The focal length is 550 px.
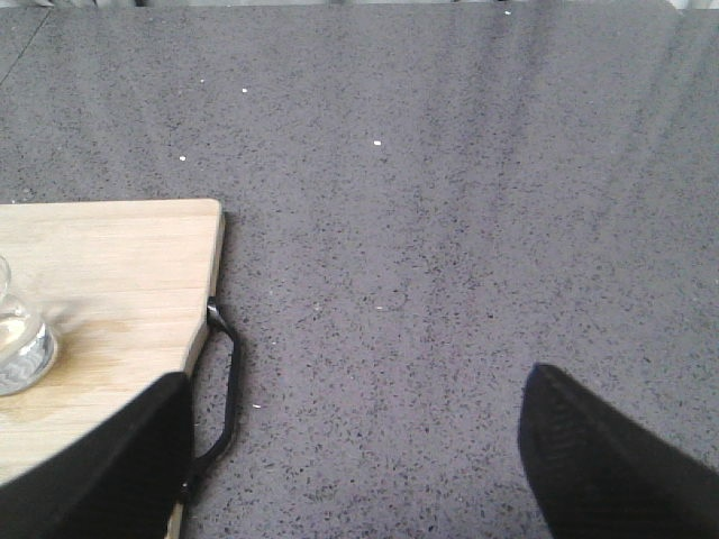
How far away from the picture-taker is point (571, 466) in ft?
0.305

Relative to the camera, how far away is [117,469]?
0.258 ft

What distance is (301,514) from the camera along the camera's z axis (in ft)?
0.849

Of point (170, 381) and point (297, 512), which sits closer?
point (170, 381)

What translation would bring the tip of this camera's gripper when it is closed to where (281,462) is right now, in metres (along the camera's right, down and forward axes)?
(-0.042, 0.070, 0.157)

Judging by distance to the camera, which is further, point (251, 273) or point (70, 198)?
point (70, 198)

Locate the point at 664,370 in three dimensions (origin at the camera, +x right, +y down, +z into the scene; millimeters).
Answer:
(169, 63, 311)

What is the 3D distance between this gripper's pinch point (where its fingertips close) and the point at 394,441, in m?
0.177

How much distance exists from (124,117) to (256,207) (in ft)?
0.536

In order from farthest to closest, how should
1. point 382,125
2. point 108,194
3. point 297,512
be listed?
point 382,125 > point 108,194 > point 297,512

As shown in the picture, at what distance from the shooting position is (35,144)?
43.9 centimetres

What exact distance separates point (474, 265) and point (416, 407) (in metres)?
0.109

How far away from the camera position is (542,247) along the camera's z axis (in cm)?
37.1

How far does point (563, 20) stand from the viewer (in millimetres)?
584

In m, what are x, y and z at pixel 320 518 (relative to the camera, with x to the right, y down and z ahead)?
(-0.020, 0.121, 0.258)

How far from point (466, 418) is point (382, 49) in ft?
1.260

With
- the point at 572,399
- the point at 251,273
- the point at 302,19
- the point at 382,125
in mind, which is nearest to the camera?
the point at 572,399

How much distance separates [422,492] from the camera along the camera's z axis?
10.47 inches

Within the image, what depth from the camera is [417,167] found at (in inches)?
16.73

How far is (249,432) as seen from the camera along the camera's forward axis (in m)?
0.284

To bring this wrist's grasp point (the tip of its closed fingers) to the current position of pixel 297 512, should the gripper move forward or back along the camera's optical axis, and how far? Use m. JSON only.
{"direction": "forward", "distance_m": 0.142}

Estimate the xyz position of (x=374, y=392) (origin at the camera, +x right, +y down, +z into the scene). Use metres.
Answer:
(0.006, 0.073, 0.300)

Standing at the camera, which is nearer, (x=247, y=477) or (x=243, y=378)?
(x=247, y=477)

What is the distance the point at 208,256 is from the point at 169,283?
2.9cm

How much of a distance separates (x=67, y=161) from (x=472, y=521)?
1.244ft

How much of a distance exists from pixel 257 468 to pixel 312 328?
0.085m

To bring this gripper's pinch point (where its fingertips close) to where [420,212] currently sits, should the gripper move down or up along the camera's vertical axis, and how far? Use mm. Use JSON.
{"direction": "up", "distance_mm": 64}
